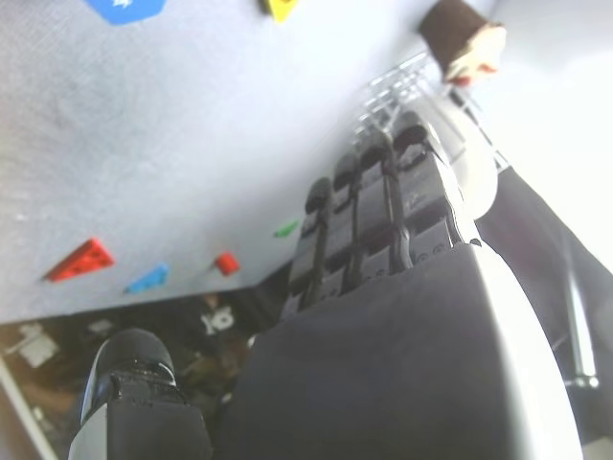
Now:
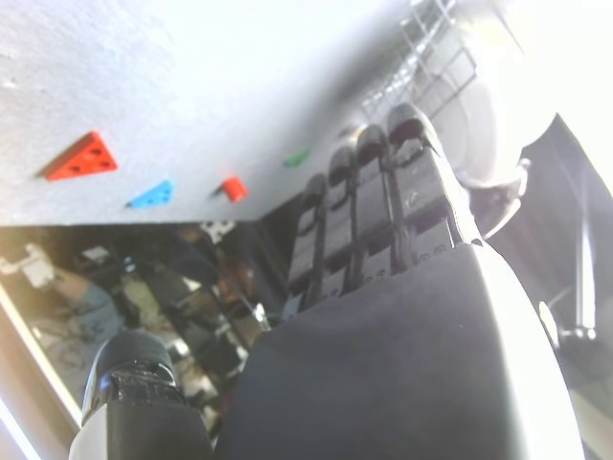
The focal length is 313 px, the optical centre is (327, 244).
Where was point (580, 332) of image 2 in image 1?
[582, 381]
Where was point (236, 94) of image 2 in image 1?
[219, 192]
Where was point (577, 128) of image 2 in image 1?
[540, 186]
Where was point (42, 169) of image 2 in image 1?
[47, 273]
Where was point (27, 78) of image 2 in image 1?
[36, 211]
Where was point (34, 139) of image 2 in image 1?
[41, 252]
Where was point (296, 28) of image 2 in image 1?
[265, 139]
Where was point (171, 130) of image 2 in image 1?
[163, 227]
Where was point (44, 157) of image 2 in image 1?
[49, 264]
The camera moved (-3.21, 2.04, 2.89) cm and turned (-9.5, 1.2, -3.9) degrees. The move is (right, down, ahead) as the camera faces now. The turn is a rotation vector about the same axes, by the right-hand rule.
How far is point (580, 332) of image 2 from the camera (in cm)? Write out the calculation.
Same point in image 1: (582, 381)
Lens distortion: small
Without the rotation = (582, 381) rotated by (9.5, -1.2, 3.9) degrees = (549, 336)
Parallax in x = 549 - 580 = -31 px
Pixels from centre = 549 - 327 = 222 px
Depth = (focal length * move right - pixels from centre * move ahead) / parallax = (313 * (-3.21) - 222 * 2.89) / (-31) = (-1004.73 - 641.58) / (-31) = -1646.31 / (-31) = 53.1 cm
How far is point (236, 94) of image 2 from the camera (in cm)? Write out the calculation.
Same point in image 1: (219, 192)
Lens distortion: small
Without the rotation = (219, 192) rotated by (9.5, -1.2, 3.9) degrees = (212, 128)
Parallax in y = 128 - 94 = 34 px
Pixels from centre = 128 - 244 = -116 px
Depth = (focal length * move down - pixels from centre * move ahead) / parallax = (313 * 2.04 - (-116) * 2.89) / 34 = (638.52 - (-335.24)) / 34 = 973.76 / 34 = 28.6 cm
